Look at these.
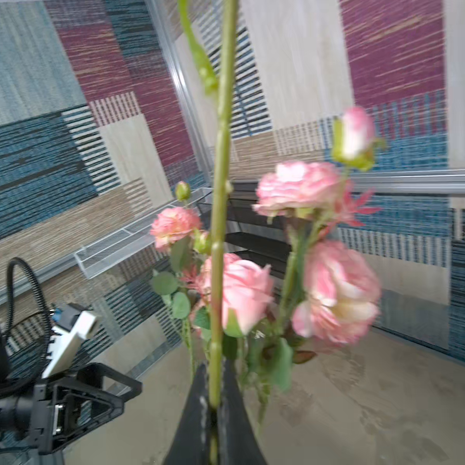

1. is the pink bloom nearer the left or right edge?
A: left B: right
B
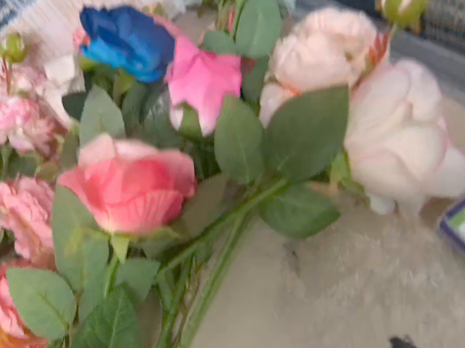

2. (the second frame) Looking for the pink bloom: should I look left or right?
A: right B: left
B
